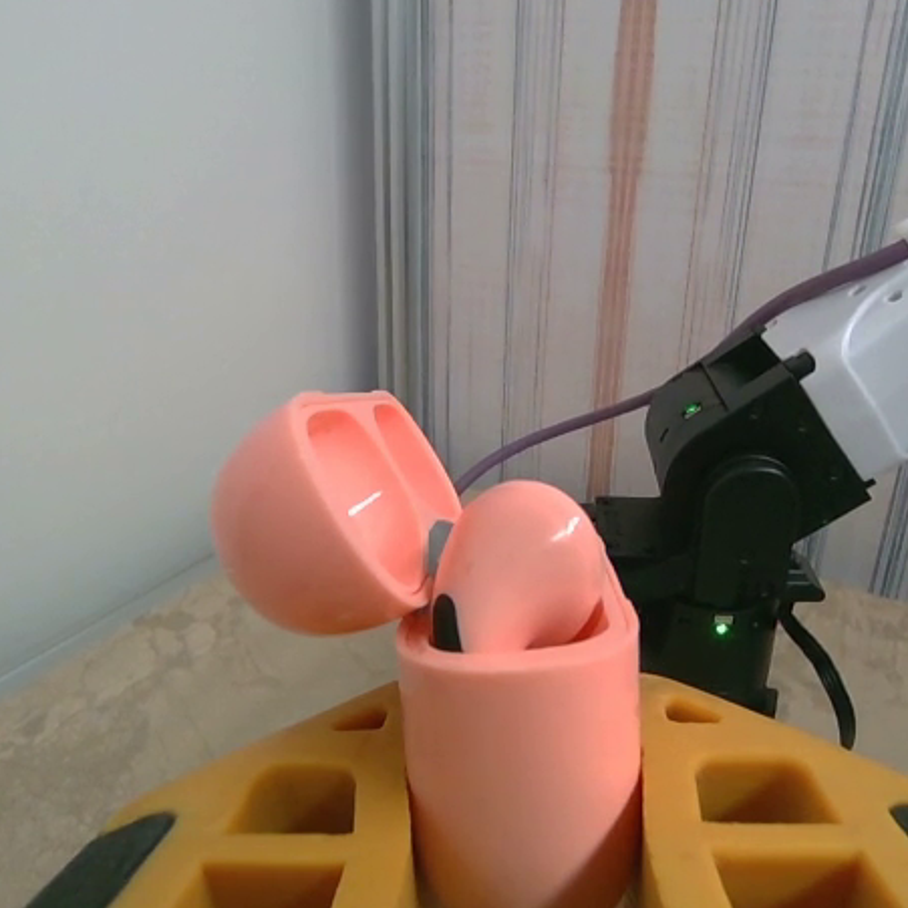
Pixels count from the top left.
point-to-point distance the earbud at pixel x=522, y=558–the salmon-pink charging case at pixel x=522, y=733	0.6 in
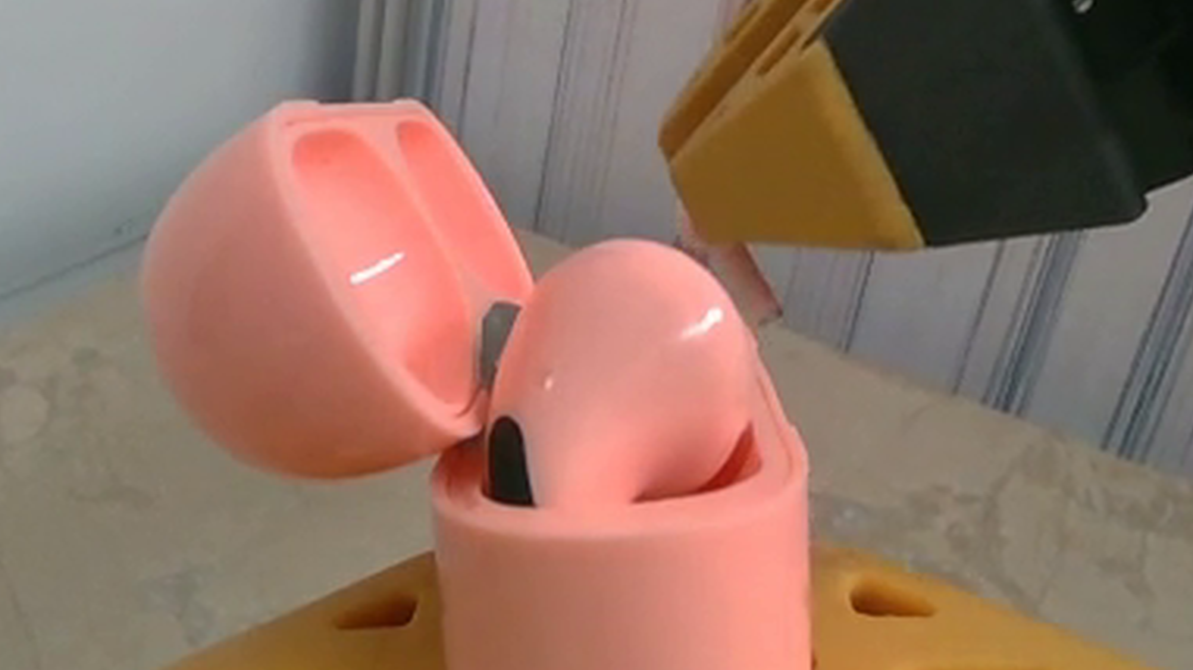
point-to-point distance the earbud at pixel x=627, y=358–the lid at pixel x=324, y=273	0.7 in
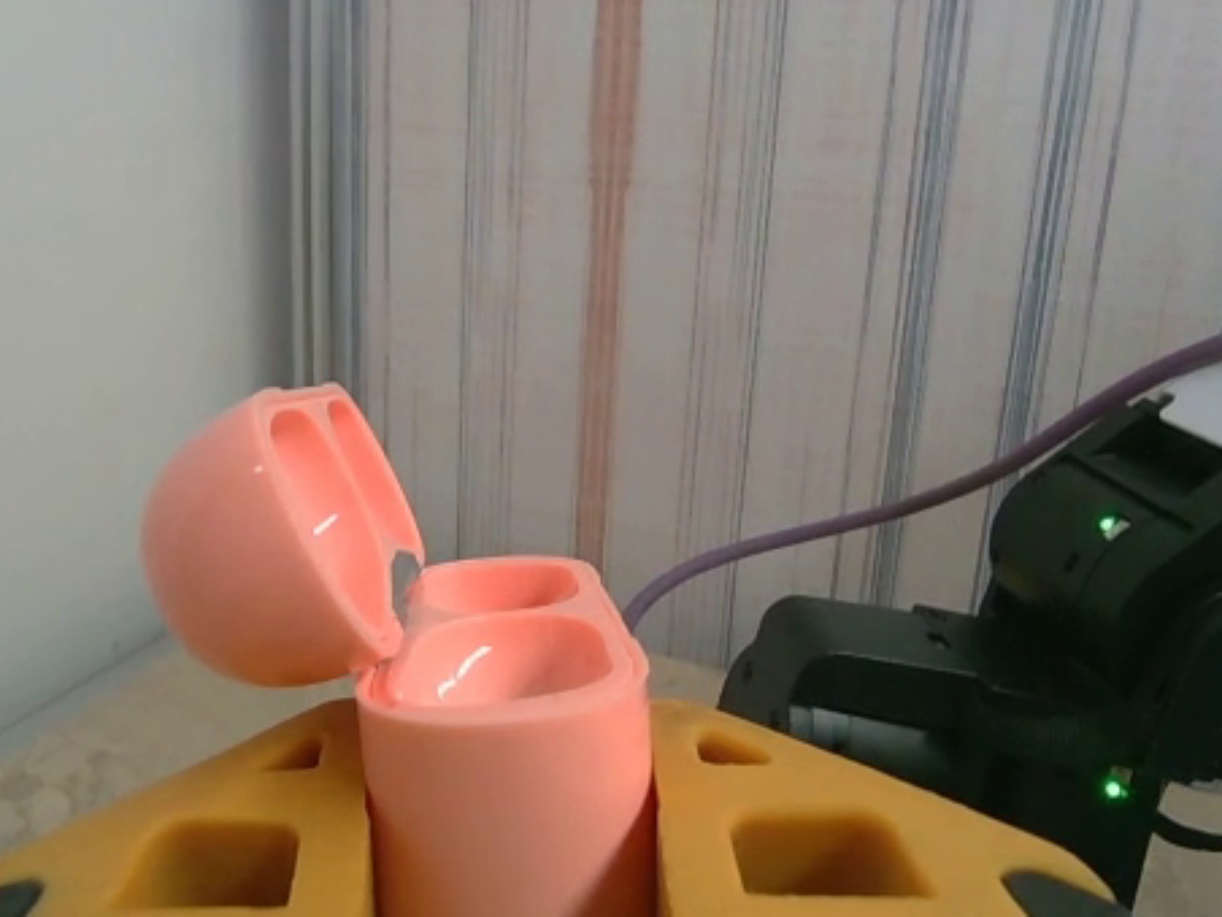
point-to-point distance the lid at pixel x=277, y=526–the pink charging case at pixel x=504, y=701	0.7 in
